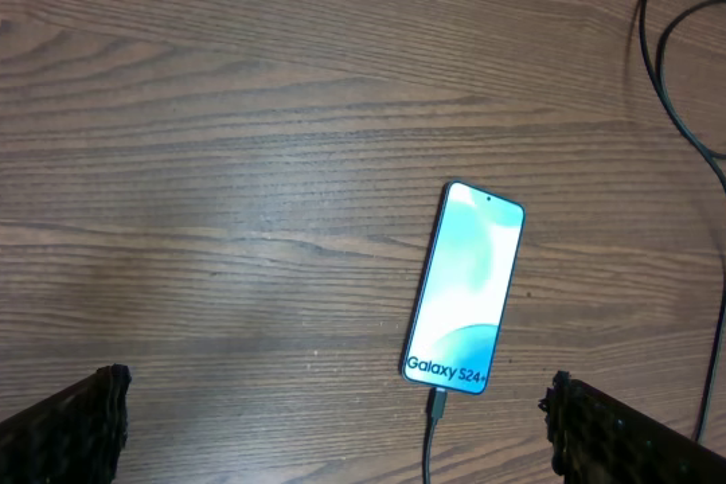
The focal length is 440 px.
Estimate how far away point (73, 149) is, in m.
0.266
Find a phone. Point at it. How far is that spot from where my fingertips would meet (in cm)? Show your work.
Where the fingertips would meet: pixel (342, 397), depth ≈ 9.5 cm
Phone: pixel (463, 291), depth ≈ 33.9 cm
Ahead = object depth − fingertip depth = 33.9 − 9.5 = 24.4 cm
Right of the fingertips ≈ 9.1 cm
Down from the fingertips ≈ 0.4 cm
Distance = √(ahead² + right² + down²) = √(24.4² + 9.1² + 0.4²) = 26.0 cm
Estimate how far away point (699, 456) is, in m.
0.063
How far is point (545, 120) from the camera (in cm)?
38.1
